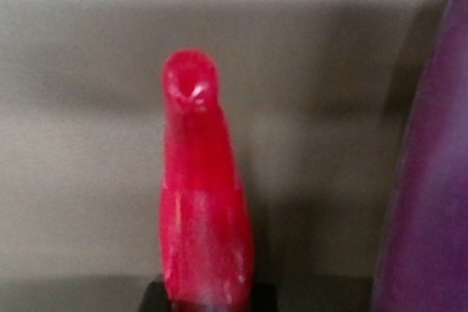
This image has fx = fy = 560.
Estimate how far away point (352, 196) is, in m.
0.156
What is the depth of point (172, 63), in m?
0.124
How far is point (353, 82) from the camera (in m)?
0.147
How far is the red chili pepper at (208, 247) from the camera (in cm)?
14.0
